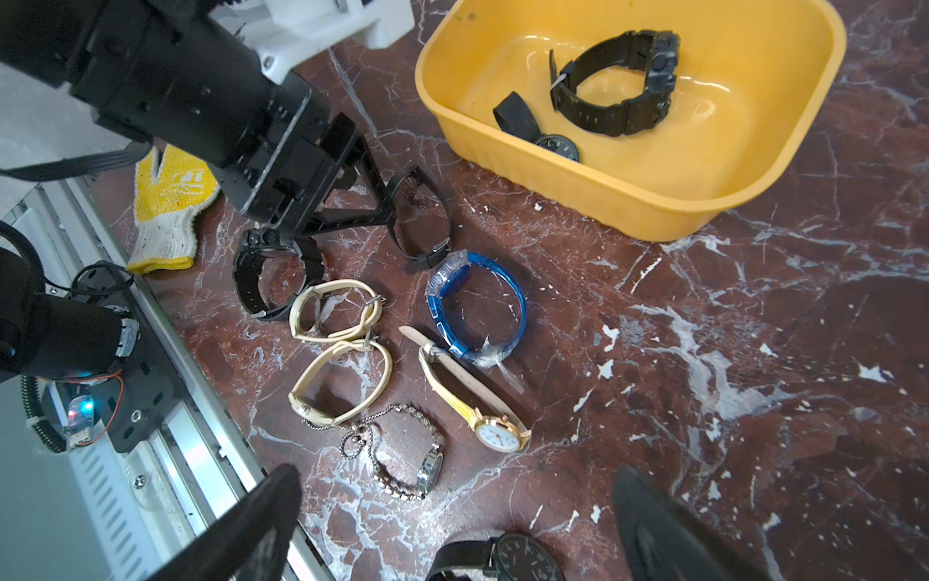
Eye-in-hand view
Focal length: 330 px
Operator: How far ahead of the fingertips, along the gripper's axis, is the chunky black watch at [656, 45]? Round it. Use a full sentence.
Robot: The approach-axis offset between the TCP and the chunky black watch at [656, 45] is 21cm.
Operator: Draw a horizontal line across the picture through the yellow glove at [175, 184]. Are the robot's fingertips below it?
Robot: Yes.
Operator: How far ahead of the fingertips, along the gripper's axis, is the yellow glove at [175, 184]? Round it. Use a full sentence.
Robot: The approach-axis offset between the TCP and the yellow glove at [175, 184] is 31cm.
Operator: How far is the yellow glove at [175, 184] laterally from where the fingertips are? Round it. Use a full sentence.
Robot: Lining my fingers up with the yellow glove at [175, 184] takes a sideways move of 32cm left.
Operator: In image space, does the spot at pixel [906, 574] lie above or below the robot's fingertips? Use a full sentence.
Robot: The spot at pixel [906, 574] appears below the robot's fingertips in the picture.
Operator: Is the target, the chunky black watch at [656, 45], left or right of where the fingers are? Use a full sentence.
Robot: With the gripper as reference, the chunky black watch at [656, 45] sits to the right.
